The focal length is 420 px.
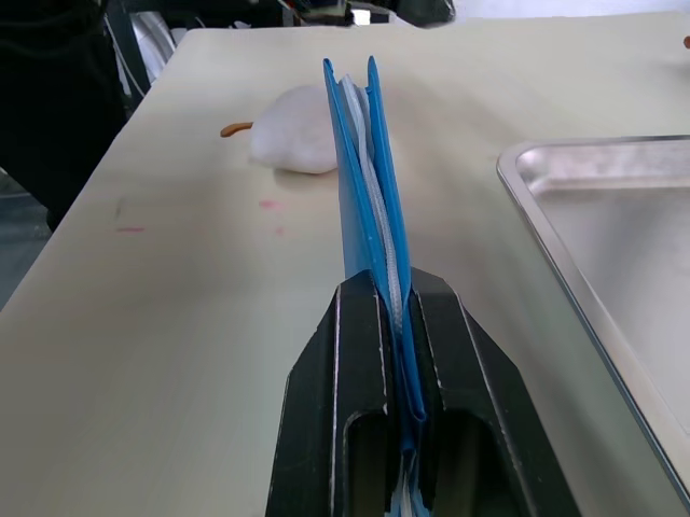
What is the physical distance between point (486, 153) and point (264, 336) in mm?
213

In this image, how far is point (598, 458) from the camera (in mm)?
135

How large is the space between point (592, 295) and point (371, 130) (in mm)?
119

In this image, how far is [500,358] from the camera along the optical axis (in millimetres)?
66

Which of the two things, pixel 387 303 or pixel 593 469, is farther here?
pixel 593 469

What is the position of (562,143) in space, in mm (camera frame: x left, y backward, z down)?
(-137, -267, -70)

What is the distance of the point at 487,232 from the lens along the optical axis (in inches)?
9.12

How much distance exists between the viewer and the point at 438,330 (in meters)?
0.068

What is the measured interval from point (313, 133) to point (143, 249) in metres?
0.130

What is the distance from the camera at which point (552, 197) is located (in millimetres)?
260

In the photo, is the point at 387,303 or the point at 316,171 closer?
the point at 387,303

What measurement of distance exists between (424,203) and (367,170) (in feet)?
0.506

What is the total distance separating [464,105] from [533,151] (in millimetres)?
136

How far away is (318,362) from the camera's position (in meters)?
0.064

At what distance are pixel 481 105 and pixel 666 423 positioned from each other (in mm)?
316

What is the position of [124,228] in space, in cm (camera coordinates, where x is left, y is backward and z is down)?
(13.2, -24.9, -1.5)

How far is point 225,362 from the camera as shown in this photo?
0.559ft

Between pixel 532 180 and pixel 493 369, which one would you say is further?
pixel 532 180

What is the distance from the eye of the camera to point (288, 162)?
0.931 ft

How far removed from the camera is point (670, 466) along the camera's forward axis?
0.116m

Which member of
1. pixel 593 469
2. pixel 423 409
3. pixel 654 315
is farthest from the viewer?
pixel 654 315

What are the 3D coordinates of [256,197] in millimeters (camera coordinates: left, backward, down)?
(57, -268, -36)

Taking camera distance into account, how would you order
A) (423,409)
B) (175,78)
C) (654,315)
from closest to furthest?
(423,409) → (654,315) → (175,78)
